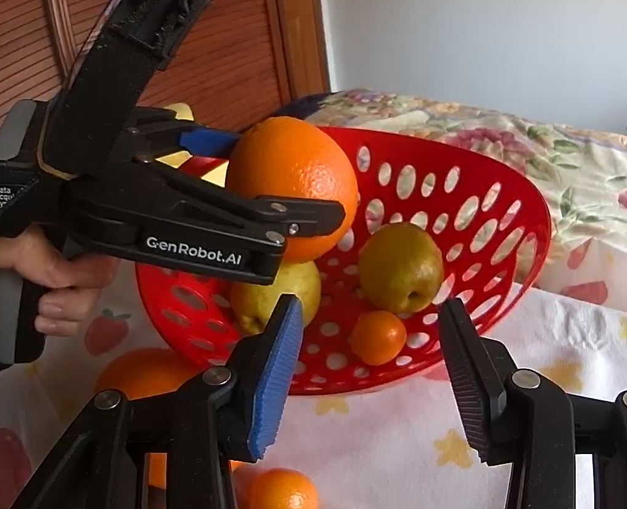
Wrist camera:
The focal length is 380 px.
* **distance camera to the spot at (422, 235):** 24.1 cm
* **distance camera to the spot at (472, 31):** 150.9 cm
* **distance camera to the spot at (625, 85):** 118.1 cm
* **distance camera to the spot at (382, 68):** 195.8 cm
